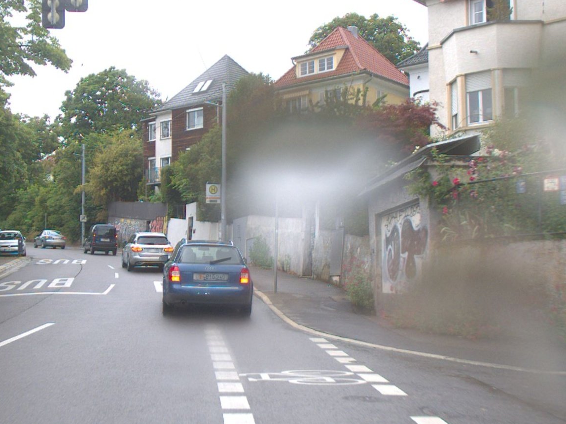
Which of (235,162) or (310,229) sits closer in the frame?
(310,229)

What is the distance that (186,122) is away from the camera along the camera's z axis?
203 ft

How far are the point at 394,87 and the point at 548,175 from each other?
45.1m

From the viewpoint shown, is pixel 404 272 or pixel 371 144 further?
pixel 371 144

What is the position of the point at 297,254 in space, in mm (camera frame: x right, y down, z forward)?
(487, 1422, 27977)

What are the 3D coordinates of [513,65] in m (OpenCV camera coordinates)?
(7.91, -4.81, 28.20)

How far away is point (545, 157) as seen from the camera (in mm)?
14225

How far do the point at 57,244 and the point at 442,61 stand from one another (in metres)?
39.1

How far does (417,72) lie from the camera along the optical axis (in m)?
49.9

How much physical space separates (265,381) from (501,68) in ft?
73.5

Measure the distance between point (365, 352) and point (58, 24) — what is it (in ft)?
29.2

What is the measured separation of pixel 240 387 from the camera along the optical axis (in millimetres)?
7753

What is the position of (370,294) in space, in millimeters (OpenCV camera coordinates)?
(1995, 1823, 18548)

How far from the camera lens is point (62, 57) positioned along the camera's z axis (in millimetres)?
25697

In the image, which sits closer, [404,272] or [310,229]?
[404,272]

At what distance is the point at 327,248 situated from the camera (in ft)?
79.5

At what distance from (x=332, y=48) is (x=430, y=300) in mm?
44234

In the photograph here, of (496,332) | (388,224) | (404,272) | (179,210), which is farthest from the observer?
(179,210)

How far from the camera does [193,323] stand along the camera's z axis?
13885 millimetres

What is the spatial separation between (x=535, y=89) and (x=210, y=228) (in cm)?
2082

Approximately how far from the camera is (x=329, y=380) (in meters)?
8.19

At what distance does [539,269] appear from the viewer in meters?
11.9

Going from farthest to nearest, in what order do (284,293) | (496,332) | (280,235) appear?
(280,235)
(284,293)
(496,332)
